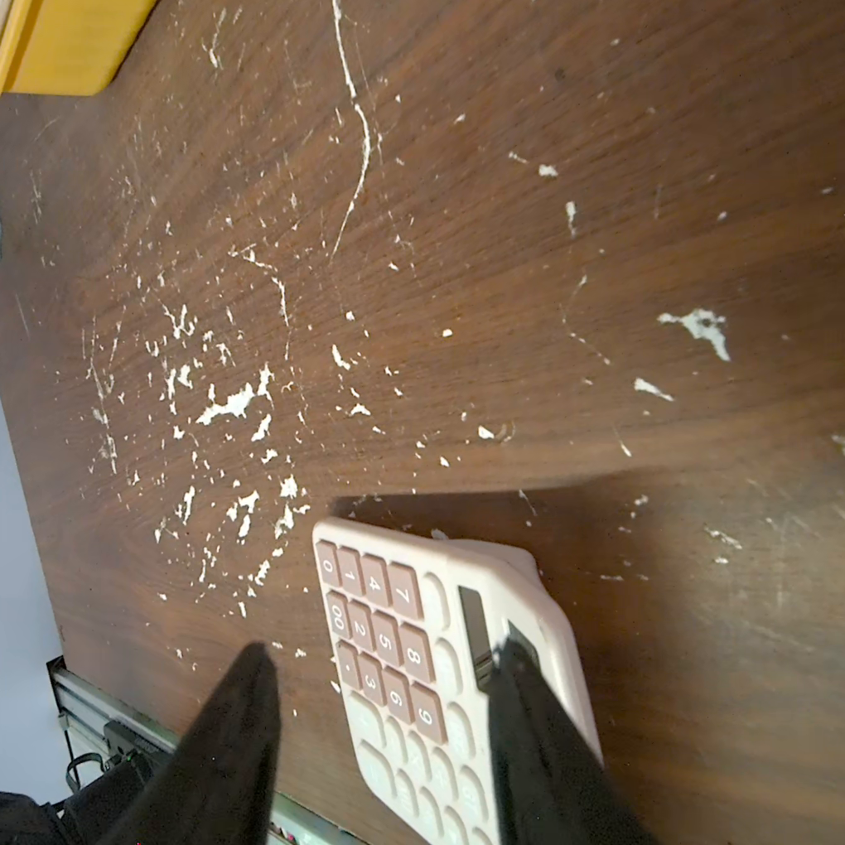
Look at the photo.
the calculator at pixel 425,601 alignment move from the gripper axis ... 17 millimetres right; 65 millimetres down.
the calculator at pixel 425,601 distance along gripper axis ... 76 millimetres.
